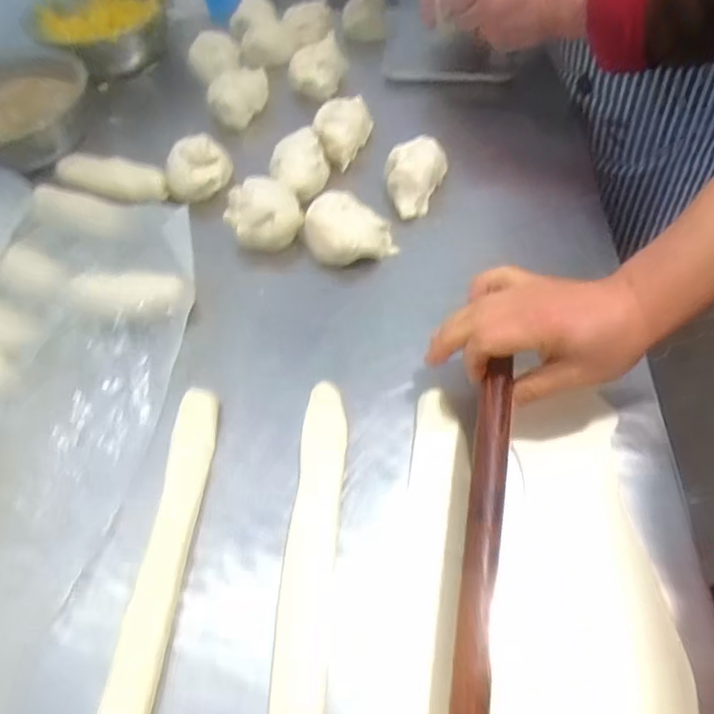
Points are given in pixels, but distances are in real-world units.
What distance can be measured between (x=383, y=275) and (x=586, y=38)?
362 millimetres

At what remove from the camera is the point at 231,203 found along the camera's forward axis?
0.571 meters

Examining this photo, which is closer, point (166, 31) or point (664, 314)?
point (664, 314)

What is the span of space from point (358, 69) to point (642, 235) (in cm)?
45.8

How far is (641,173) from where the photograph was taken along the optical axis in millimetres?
723

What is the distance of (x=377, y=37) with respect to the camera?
0.801 metres

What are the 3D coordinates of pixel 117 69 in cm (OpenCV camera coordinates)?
(-33.0, -39.7, 77.6)

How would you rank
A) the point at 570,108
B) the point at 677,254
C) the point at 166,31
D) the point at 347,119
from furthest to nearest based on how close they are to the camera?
the point at 166,31 → the point at 570,108 → the point at 347,119 → the point at 677,254

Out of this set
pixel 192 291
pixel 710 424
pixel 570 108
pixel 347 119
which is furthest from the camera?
pixel 710 424

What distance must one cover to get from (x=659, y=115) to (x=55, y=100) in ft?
2.444

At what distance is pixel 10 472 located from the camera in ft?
1.455

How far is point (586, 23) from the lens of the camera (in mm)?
611

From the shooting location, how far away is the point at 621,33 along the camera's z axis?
0.618 meters

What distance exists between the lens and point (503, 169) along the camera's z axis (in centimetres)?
76.7

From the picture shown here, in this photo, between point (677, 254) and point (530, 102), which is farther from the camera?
point (530, 102)

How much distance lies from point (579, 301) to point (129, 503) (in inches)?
14.28

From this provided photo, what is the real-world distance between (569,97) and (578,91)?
0.014 m

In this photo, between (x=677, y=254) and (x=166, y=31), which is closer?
(x=677, y=254)

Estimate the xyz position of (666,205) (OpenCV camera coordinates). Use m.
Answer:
(0.414, -0.203, 0.753)

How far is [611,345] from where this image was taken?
37.1 centimetres

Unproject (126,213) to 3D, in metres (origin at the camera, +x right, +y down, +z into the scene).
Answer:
(-0.231, -0.144, 0.563)

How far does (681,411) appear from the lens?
52.09 inches

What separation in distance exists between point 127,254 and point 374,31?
500mm
